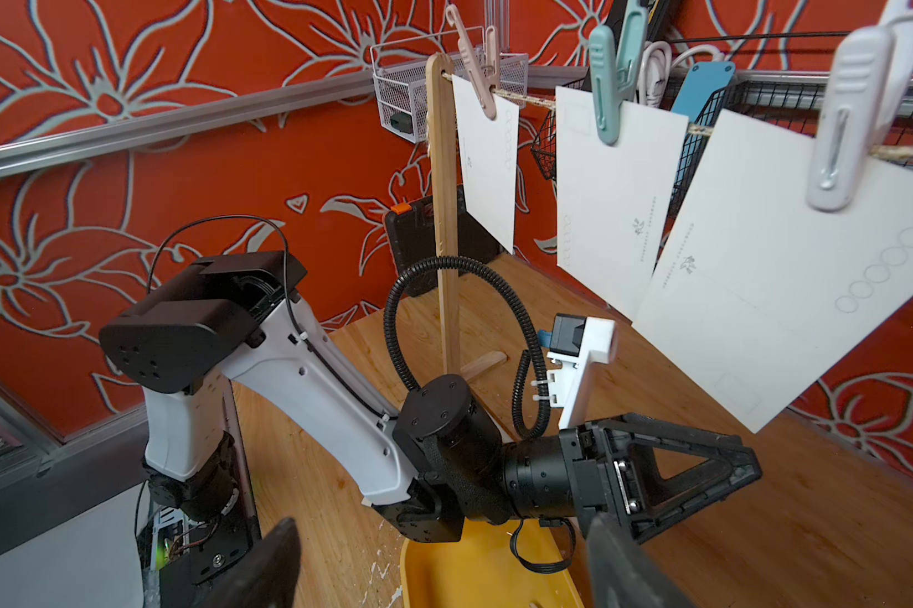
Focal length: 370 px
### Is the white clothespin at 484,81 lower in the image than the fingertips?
No.

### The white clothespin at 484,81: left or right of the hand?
Right.

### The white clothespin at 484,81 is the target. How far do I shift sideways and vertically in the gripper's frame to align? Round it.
3 cm to the right, then 12 cm up.

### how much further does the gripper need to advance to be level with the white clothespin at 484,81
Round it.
29 cm.

